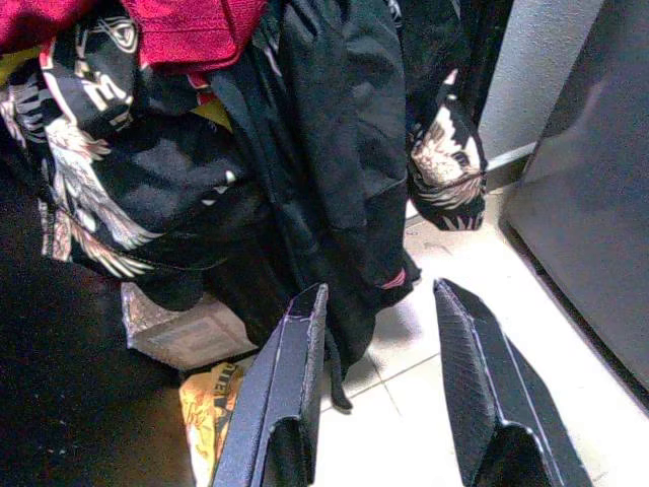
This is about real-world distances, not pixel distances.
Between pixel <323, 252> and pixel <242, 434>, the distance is 31.8 cm.
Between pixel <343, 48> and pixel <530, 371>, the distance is 23.4 cm.
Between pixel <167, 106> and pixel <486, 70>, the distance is 63.8 cm.
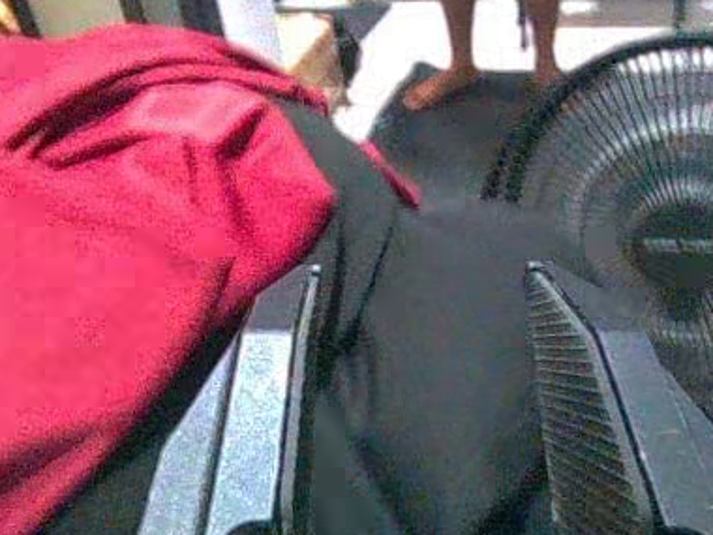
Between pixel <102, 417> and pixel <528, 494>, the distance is 12.0 cm.
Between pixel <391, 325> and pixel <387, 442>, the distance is 4.2 cm.
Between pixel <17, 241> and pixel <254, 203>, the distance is 7.8 cm.
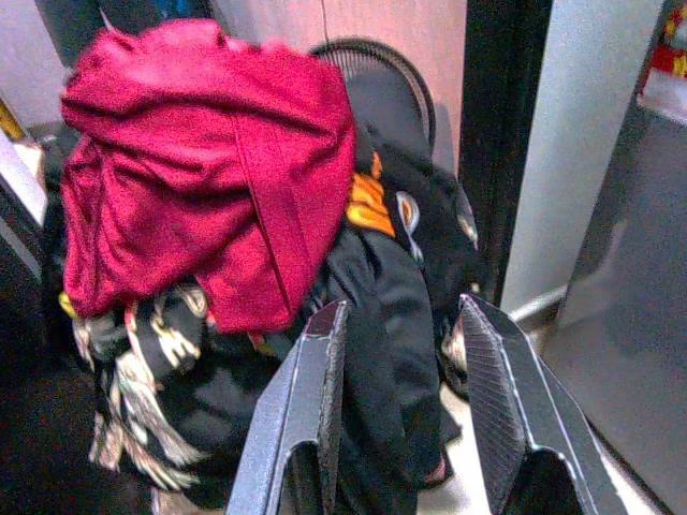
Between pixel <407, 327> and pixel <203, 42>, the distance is 27.0 cm.
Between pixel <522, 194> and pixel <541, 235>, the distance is 11.8 cm.
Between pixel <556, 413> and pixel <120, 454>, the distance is 46.4 cm.
